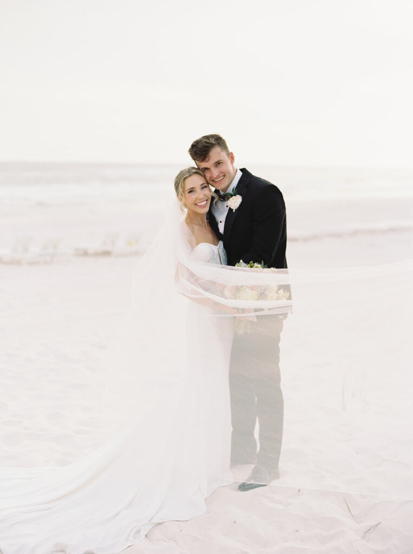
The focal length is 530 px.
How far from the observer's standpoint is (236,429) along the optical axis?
2959 millimetres

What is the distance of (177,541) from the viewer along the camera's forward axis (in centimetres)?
258

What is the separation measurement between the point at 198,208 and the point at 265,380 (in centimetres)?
103

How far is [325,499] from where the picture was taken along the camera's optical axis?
2965 mm

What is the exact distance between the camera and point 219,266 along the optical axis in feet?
9.48

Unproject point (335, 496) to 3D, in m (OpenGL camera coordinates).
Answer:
(0.73, -1.25, -2.99)

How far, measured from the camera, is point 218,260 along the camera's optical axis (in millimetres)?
3014

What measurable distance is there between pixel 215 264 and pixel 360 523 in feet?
5.10

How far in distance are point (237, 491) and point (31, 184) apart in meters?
25.1

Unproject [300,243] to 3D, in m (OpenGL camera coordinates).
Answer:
(2.51, 0.89, -14.02)

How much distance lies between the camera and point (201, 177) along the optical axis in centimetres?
293

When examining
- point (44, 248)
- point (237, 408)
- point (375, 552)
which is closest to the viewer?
point (375, 552)

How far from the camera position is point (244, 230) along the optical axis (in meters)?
2.94

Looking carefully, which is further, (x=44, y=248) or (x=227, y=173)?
(x=44, y=248)

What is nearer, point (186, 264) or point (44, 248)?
point (186, 264)

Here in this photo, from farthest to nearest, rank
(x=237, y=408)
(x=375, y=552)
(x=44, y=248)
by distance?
(x=44, y=248), (x=237, y=408), (x=375, y=552)

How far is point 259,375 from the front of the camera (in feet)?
9.57

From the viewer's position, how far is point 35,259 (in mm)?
11164

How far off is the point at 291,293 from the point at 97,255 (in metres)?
9.43

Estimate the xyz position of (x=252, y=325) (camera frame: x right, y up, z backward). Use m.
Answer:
(0.25, -0.27, -2.89)

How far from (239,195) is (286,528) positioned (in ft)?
5.85

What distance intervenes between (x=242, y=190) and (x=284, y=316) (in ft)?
2.43
